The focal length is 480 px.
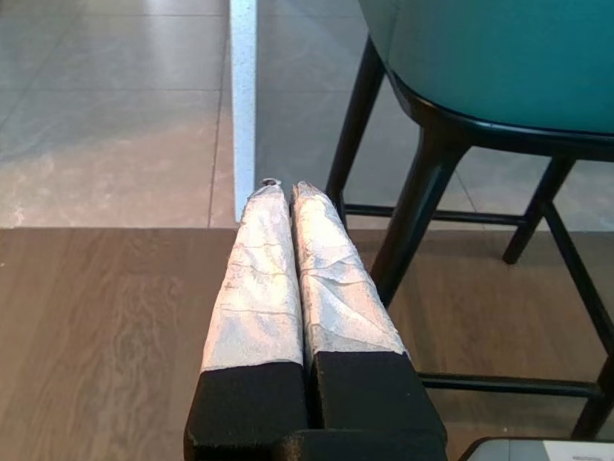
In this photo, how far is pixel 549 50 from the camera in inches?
12.74

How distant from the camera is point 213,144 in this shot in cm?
125.5

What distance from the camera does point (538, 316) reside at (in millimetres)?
963

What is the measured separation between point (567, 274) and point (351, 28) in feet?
3.995

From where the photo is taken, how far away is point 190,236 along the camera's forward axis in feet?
3.309

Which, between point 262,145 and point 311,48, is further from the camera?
point 311,48

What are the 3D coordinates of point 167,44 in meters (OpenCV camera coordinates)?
(-0.493, -0.658, 1.649)

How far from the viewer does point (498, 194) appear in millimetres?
1207

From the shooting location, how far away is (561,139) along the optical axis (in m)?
0.387

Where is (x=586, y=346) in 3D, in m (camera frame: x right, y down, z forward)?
(0.496, 0.207, 0.927)

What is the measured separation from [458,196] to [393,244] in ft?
2.362

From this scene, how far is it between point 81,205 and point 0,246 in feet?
0.626

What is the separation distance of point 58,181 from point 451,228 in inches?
36.05

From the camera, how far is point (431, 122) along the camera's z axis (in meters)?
0.409

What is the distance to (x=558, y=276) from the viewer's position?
1.039m

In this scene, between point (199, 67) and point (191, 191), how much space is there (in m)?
0.628

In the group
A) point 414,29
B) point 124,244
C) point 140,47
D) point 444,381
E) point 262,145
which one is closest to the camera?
point 414,29

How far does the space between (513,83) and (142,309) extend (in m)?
0.730

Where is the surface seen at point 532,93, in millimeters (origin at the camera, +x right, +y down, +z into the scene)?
(155, -95, 353)

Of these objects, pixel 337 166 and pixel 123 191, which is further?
pixel 123 191

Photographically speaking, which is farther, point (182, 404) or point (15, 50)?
point (15, 50)

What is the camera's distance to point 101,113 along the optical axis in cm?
131.3

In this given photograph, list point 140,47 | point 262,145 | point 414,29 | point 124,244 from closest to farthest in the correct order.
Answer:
point 414,29 < point 124,244 < point 262,145 < point 140,47
